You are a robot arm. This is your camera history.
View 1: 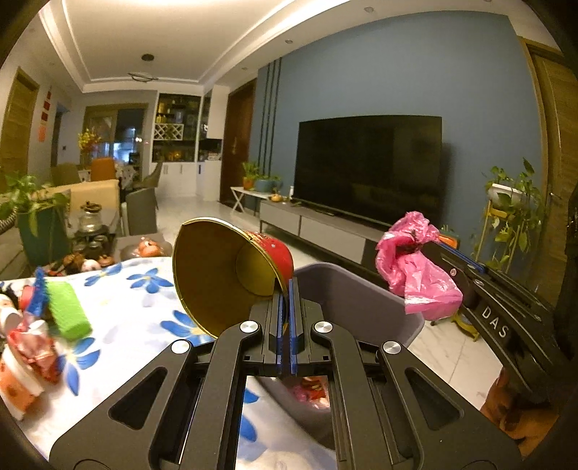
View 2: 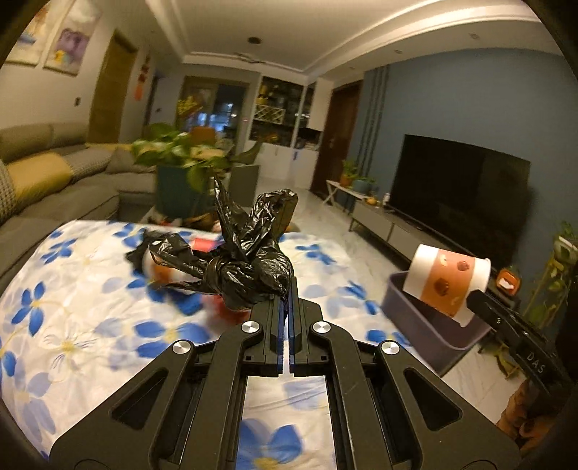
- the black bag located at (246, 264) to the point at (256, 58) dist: 3880 mm.
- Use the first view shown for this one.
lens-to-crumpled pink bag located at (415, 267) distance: 131 mm.
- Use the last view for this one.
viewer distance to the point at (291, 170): 4766 mm.
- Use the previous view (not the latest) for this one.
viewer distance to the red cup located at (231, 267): 160 mm.
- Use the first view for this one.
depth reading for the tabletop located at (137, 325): 228 mm.
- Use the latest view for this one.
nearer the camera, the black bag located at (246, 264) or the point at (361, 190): The black bag located at (246, 264).
